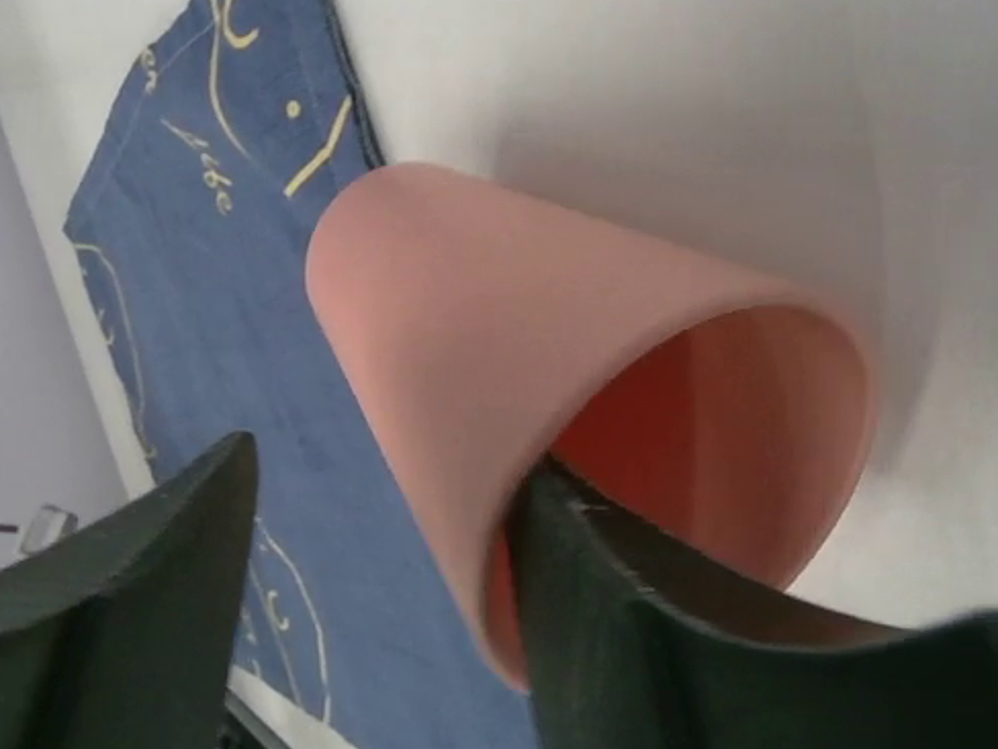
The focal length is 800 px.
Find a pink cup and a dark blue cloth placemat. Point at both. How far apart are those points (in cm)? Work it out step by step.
Pink cup: at (508, 328), depth ≈ 13.4 cm
Dark blue cloth placemat: at (236, 136), depth ≈ 35.3 cm
Gap in the image plane ≈ 12.4 cm
Depth gap = 35.3 - 13.4 = 21.9 cm
Straight-line distance = √(gap in the image plane² + depth gap²) = √(12.4² + 21.9²) = 25.2 cm
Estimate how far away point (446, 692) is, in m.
0.364
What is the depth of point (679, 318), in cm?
11.9
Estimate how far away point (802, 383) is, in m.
0.154
